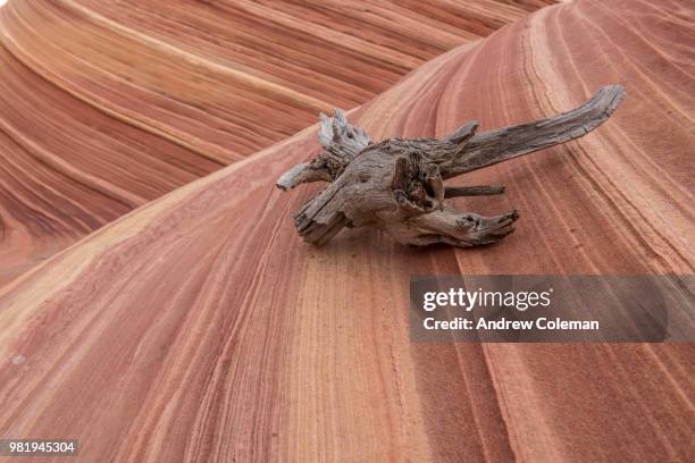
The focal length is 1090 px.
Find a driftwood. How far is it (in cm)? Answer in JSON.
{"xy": [420, 177], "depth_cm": 170.9}
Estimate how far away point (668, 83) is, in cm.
196.3
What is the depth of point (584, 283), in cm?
157.0
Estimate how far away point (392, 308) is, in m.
1.662
